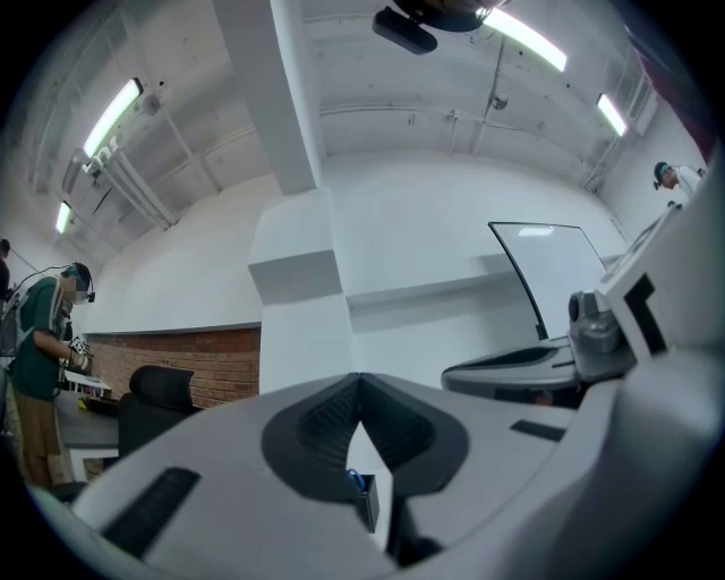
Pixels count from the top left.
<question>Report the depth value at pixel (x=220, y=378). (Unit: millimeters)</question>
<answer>783 millimeters or so.</answer>
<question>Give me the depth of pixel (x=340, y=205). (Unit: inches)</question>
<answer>Somewhere near 43.4 inches.</answer>
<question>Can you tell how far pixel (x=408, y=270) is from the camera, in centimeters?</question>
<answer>About 84.3 centimeters.</answer>
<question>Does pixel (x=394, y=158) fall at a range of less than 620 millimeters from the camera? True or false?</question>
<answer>False</answer>
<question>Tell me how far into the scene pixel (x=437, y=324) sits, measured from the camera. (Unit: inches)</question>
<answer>34.1 inches or so.</answer>
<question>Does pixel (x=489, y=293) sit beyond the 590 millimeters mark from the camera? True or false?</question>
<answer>True</answer>
